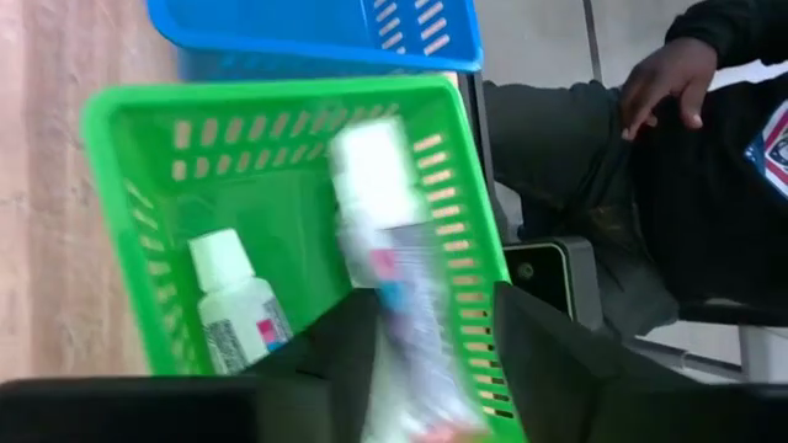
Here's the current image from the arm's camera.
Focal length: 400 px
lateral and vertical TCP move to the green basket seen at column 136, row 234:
Left 6.6 cm, then up 2.5 cm
